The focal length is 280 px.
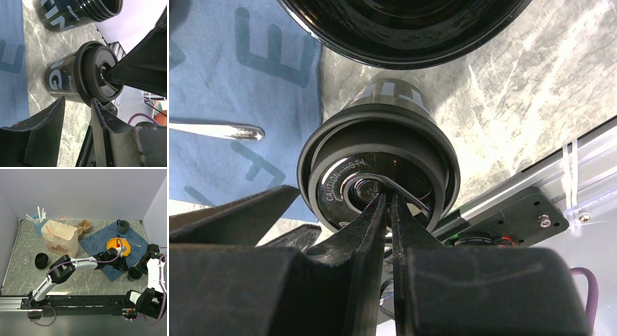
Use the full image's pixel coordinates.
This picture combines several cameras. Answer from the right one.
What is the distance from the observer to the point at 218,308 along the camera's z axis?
0.030 metres

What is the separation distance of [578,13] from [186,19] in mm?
267

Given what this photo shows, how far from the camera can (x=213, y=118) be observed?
0.781ft

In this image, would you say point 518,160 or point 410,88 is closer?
point 410,88

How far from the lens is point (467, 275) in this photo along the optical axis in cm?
3.2

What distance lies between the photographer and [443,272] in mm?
34

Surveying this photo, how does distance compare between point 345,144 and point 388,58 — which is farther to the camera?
point 345,144

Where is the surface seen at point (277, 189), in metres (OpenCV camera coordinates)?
(-0.078, 0.015, 0.177)

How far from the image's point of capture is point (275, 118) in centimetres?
23.6

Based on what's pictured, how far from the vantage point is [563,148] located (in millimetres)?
239

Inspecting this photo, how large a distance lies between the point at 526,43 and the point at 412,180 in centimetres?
13.6

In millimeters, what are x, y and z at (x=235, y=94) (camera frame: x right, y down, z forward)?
(-134, -59, 224)

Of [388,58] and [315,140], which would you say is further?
[315,140]

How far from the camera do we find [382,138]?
0.412 ft

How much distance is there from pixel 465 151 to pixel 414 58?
16.8 cm

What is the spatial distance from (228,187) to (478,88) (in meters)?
0.257

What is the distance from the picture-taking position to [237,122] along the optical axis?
240mm
